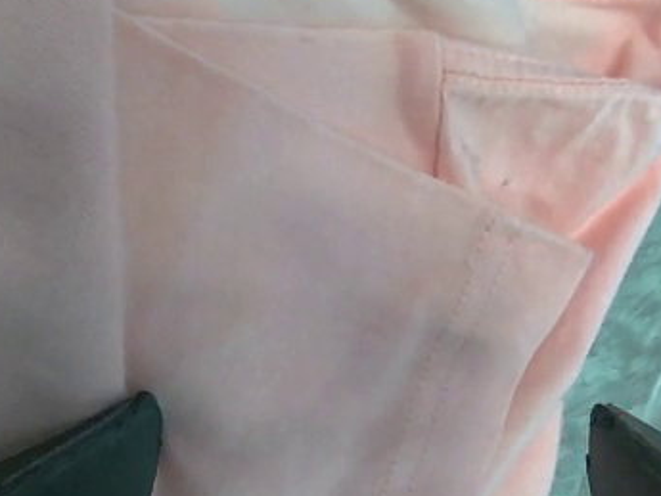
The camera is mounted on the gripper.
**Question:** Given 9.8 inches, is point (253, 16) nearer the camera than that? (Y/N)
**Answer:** Y

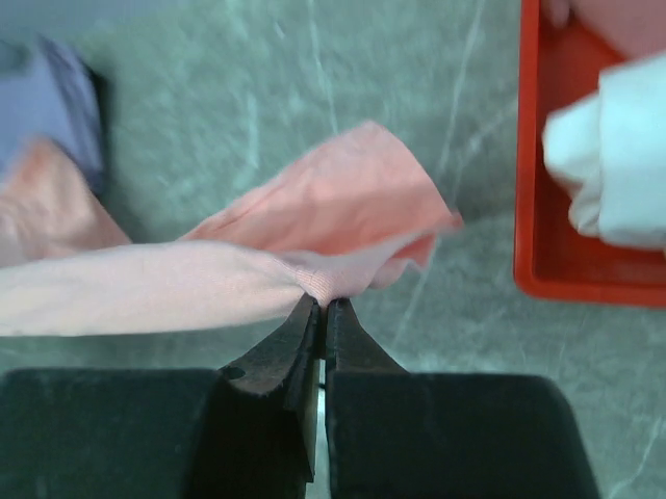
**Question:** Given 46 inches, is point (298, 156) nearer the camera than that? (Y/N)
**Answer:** Y

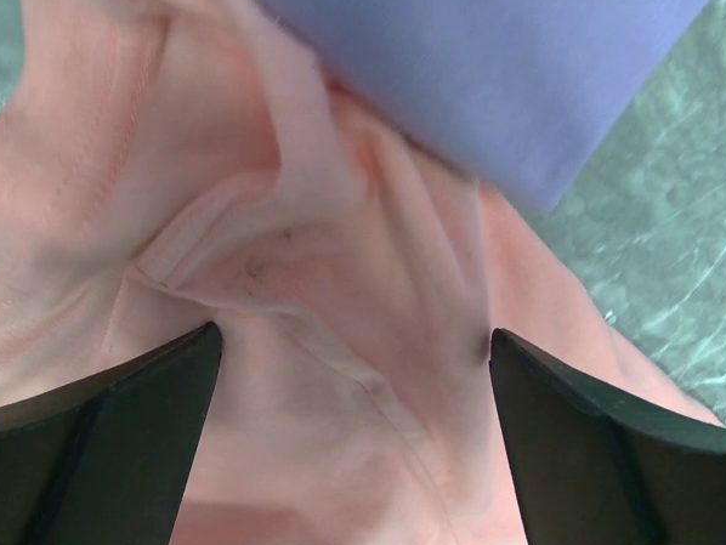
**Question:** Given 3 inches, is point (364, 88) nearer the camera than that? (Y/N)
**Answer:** N

